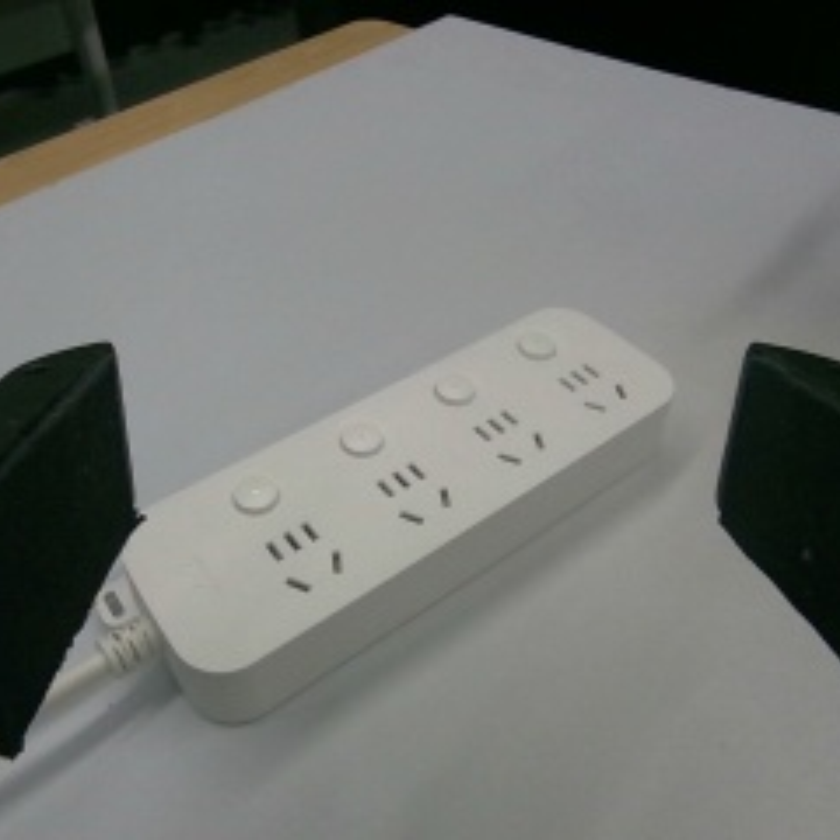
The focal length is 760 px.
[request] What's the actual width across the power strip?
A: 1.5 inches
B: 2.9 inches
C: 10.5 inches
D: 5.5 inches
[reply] B
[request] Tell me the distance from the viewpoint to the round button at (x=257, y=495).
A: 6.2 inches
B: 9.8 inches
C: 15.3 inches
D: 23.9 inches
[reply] B
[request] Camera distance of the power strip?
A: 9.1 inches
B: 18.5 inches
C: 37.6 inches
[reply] A
